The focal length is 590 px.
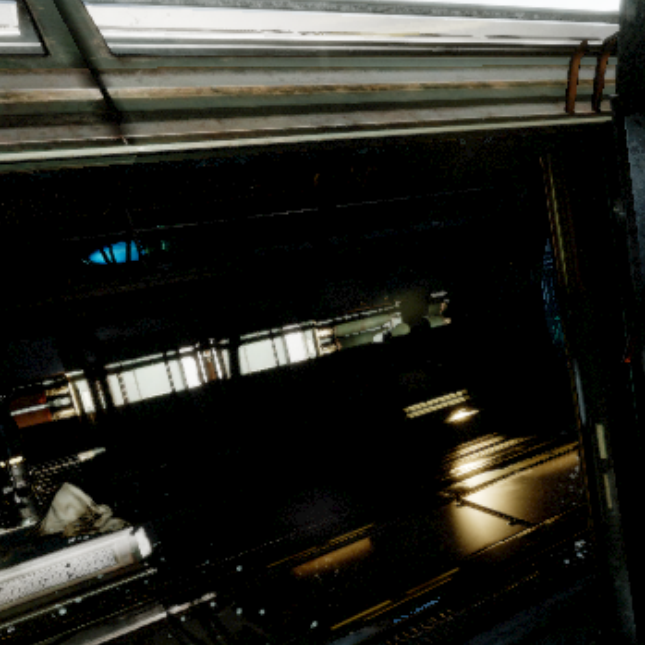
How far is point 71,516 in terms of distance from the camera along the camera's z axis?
8179 mm

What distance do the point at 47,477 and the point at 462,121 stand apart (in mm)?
8614

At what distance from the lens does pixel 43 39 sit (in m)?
2.13

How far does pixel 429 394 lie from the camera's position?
1033 cm

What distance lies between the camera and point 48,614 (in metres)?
6.44

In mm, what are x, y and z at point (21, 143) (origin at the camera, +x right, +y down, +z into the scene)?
(-762, -444, 1653)

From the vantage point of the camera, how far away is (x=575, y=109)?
8.10 ft

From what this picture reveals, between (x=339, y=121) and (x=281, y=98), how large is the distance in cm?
21

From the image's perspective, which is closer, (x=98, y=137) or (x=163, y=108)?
(x=98, y=137)

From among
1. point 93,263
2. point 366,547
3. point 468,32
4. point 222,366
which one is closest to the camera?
point 468,32

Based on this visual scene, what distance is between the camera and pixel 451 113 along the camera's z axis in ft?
7.33

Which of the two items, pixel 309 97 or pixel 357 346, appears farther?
pixel 357 346

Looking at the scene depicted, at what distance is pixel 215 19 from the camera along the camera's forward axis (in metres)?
4.81

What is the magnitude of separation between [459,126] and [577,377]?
1170mm

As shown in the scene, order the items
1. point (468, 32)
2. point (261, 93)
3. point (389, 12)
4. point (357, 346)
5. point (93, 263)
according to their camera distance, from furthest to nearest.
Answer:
point (357, 346) > point (93, 263) > point (468, 32) > point (389, 12) > point (261, 93)

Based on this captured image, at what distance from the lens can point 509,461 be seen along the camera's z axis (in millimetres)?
8167

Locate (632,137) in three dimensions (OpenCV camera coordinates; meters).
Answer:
(1.16, -0.67, 2.21)

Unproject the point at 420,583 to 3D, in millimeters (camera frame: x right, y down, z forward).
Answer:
(907, 2405, 5133)

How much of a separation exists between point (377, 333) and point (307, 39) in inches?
315

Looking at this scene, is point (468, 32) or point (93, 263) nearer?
point (468, 32)

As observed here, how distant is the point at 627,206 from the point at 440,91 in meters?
0.90

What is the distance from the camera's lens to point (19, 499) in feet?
23.7

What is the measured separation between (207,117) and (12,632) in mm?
6397
